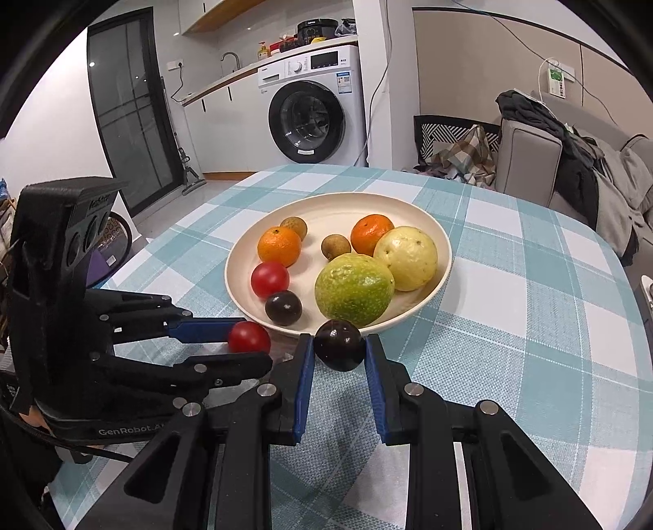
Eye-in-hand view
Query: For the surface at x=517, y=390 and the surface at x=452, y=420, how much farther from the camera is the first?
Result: 5.5 cm.
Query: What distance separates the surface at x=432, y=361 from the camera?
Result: 15.1 cm.
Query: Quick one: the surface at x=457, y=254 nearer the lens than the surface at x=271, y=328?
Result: No.
